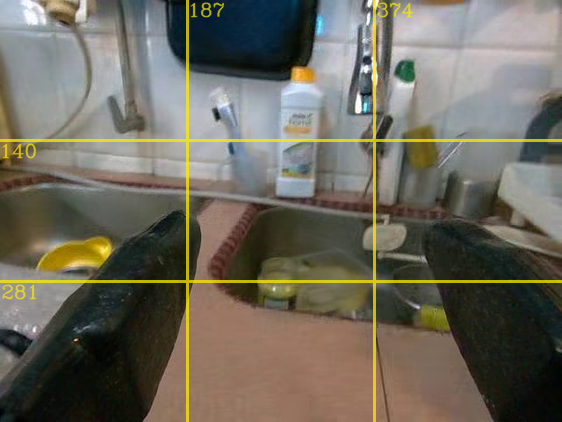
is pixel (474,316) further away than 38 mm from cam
yes

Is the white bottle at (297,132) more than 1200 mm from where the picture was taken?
no

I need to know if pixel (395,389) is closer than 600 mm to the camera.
yes

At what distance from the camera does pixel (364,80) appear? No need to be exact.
about 448 mm

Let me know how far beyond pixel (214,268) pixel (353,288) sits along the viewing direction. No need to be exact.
about 178 mm

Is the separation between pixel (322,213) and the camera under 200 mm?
no

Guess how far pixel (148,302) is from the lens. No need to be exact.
about 67 mm

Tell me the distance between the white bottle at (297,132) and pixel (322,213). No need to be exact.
about 146 mm

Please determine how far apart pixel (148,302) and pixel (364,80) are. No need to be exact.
about 441 mm

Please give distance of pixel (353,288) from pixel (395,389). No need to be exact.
about 334 mm

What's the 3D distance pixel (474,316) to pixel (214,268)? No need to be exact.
about 361 mm

